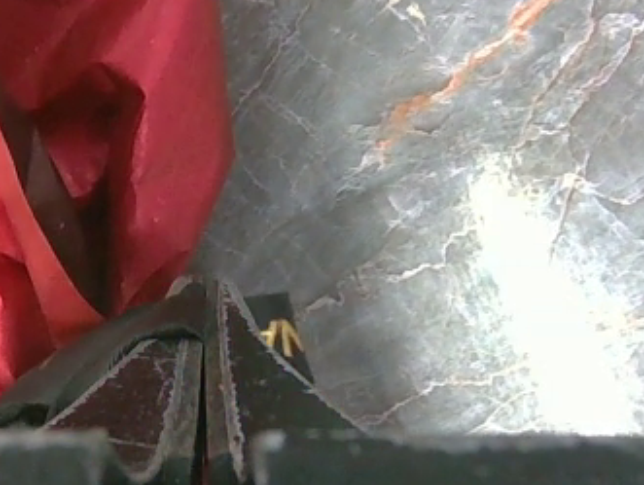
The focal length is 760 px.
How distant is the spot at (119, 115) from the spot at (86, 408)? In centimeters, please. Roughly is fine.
approximately 13cm
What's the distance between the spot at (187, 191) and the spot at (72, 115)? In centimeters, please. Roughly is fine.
approximately 4cm
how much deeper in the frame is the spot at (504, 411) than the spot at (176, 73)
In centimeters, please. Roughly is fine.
approximately 6cm
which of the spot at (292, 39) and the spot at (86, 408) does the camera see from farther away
the spot at (292, 39)
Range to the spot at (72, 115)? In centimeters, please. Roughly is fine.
approximately 21cm
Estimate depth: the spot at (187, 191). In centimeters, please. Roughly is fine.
approximately 21cm
